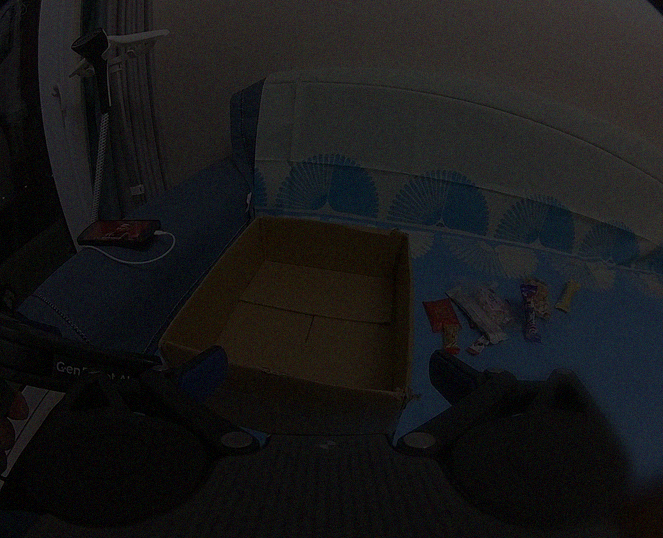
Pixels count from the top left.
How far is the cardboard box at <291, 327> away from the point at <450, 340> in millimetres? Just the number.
264

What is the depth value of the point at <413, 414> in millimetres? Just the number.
381

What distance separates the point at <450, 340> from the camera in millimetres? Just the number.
482

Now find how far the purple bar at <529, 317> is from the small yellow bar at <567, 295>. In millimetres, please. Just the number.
169

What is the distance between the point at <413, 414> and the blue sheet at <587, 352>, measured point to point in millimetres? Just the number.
391

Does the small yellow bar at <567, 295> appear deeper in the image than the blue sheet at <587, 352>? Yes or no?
Yes.

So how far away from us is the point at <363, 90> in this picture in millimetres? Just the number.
661

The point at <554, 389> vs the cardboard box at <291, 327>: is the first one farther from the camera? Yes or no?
No.

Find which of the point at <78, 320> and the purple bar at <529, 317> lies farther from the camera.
purple bar at <529, 317>

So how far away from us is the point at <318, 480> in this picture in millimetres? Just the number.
46

